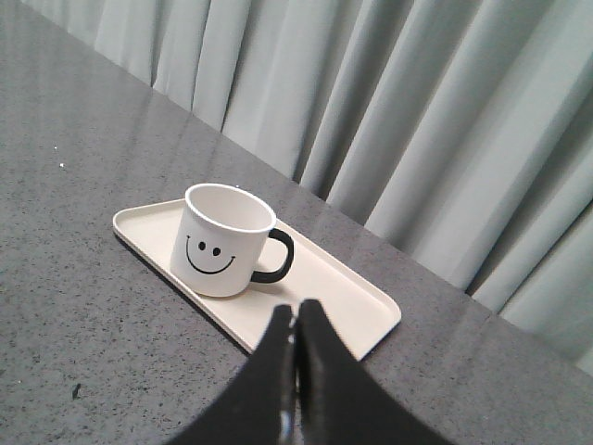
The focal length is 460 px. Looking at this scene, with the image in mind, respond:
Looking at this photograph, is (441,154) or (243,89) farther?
(243,89)

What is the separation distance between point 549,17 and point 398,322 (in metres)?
0.423

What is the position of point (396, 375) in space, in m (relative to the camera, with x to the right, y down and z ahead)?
(0.104, 0.165, 0.465)

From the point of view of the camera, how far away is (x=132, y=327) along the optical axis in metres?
0.396

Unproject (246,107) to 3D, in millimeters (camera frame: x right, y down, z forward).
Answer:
(-90, -201, 878)

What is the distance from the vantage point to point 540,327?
25.18 inches

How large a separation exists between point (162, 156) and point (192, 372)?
1.400 feet

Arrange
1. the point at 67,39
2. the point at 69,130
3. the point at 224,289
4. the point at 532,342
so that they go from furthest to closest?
the point at 67,39 > the point at 69,130 > the point at 532,342 > the point at 224,289

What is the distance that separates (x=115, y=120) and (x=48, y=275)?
1.401 feet

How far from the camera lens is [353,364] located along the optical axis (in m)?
0.083

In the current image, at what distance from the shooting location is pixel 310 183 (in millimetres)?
825

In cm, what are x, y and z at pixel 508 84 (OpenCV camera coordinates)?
(29.2, -17.3, 62.6)

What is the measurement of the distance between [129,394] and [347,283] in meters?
0.310

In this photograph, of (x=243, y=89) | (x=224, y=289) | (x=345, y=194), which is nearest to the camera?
(x=224, y=289)

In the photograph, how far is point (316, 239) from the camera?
0.662m

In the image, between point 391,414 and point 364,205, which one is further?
point 364,205

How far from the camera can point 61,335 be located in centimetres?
36.3

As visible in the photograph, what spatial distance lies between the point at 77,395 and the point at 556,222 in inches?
22.78

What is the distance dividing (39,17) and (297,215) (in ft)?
3.185

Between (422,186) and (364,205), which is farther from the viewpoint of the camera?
(364,205)

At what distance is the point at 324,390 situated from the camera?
74mm

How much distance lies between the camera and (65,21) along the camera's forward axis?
1.144m

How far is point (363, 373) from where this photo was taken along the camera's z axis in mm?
80
